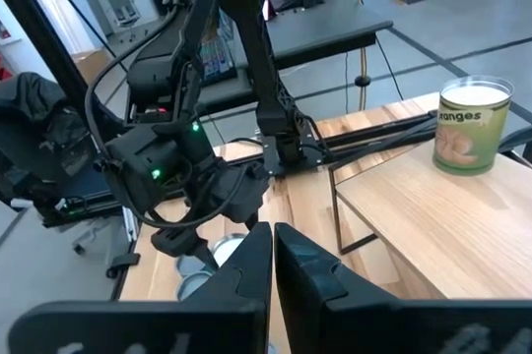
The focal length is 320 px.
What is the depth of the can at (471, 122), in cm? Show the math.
Actual span ≈ 11.6 cm
Opposite edges: (463, 174), (479, 76)
Apparent span = √((479 − 463)² + (174 − 76)²) = 99 px
Distance = focal length × actual span ÷ apparent span = 320 × 11.6 ÷ 99 = 37.5 cm
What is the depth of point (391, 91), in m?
2.37
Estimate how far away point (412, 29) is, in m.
3.23
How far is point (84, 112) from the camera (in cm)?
60.2
